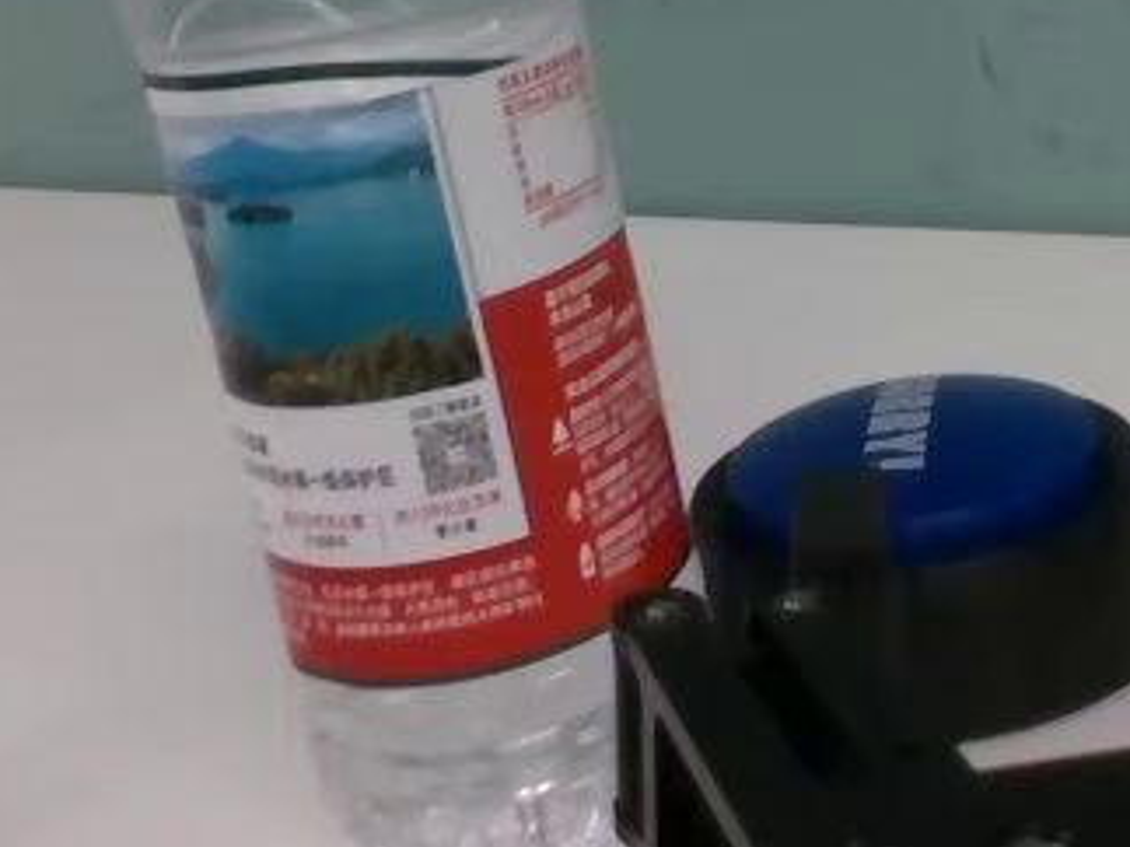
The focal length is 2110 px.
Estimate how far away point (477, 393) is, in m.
0.289
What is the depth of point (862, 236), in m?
0.610
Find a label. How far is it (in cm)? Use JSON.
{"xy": [407, 243], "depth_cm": 28.2}
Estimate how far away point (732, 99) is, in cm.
63.7
